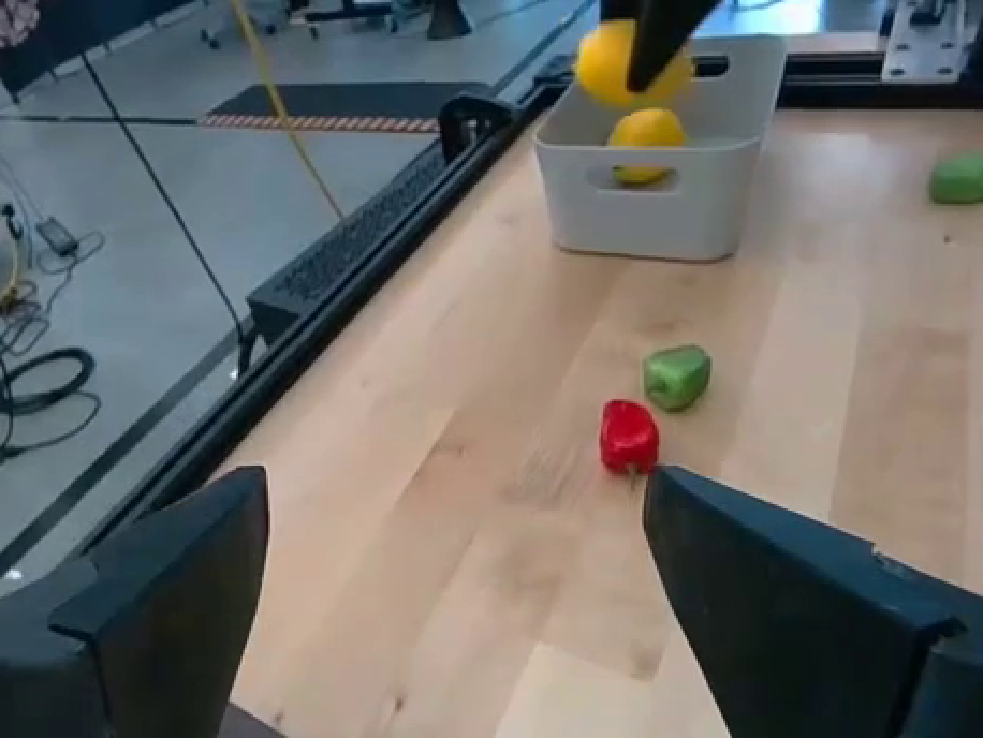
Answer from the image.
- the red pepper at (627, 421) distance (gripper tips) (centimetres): 25.1
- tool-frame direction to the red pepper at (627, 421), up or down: down
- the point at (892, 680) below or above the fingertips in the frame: below
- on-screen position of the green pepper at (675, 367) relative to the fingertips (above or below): above
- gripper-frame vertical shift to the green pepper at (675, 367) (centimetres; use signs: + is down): 5.6
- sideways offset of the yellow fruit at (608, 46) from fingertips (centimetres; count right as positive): 11.5
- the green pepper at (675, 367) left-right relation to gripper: right
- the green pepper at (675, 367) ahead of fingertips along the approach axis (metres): 0.245
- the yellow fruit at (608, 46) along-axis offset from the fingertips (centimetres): 36.4
